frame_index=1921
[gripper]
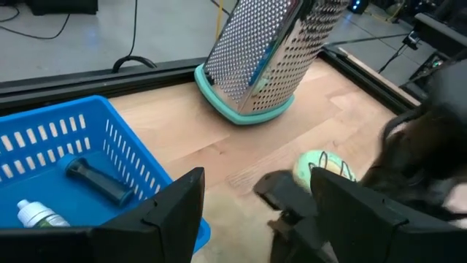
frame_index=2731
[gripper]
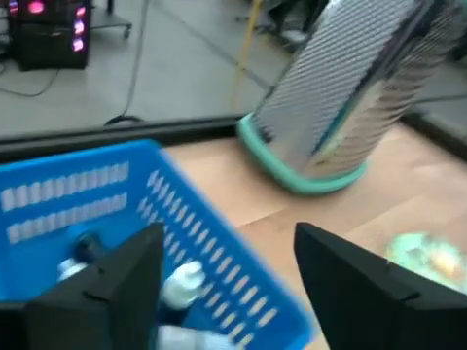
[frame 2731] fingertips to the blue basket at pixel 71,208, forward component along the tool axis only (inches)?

3.4 inches

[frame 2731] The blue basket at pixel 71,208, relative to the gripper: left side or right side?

Left

